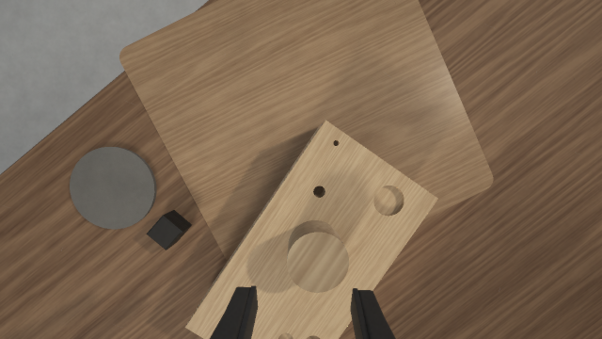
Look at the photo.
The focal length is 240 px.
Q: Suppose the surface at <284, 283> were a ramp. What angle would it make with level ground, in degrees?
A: 0
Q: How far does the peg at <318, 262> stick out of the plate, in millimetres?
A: 30
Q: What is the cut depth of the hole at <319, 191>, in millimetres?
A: 16
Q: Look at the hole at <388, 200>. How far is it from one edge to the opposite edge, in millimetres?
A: 26
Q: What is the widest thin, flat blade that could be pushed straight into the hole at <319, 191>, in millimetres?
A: 10
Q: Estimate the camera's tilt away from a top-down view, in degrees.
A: 4
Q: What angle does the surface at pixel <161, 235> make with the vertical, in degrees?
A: 90
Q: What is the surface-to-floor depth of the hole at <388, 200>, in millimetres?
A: 5
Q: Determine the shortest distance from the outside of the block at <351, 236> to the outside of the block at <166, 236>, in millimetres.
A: 53
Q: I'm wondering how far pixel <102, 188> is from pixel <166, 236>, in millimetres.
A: 89
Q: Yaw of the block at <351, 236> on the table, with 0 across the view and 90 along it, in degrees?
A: 56
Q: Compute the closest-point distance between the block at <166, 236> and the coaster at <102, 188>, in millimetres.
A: 18
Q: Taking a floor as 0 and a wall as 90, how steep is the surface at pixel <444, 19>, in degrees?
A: 0
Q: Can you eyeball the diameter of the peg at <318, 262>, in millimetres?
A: 45
